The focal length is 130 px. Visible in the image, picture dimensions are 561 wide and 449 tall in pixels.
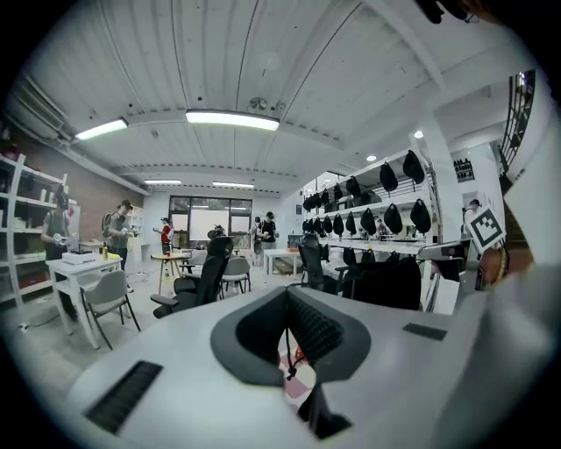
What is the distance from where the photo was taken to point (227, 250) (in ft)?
3.408

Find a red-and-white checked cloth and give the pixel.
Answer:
[294,382]

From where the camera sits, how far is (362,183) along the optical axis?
1683 millimetres

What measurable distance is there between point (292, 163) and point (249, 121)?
1.972 metres

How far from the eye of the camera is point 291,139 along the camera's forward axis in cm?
230.0

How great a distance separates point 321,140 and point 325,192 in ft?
3.219

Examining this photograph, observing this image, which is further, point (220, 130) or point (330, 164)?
point (330, 164)

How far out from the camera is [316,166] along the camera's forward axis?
125.55 inches

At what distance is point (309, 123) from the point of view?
183.4 cm

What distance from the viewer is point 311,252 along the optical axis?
1.555 metres

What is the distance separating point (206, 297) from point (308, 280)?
3.830ft

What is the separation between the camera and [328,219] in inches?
73.04

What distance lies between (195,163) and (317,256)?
3.615m

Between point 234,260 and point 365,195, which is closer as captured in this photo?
point 365,195

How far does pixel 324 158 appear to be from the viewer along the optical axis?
284.2cm

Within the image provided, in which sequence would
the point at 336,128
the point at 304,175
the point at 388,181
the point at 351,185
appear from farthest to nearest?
the point at 304,175
the point at 336,128
the point at 351,185
the point at 388,181

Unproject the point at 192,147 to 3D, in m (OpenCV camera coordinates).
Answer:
(-1.939, -1.597, 2.272)

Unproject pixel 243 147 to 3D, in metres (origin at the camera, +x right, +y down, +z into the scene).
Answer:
(-0.848, -1.583, 2.517)
